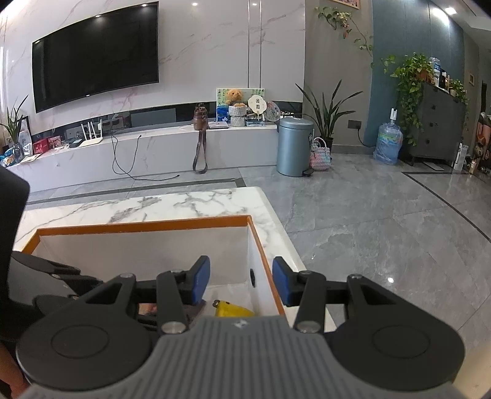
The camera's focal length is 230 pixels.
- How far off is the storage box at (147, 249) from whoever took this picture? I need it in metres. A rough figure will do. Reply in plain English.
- The range from the camera to the storage box at (147, 249) is 0.26 m.
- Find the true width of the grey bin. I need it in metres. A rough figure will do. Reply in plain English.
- The breadth of the grey bin is about 0.23 m.
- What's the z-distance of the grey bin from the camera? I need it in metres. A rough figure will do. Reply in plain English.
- The grey bin lies at roughly 1.53 m from the camera.
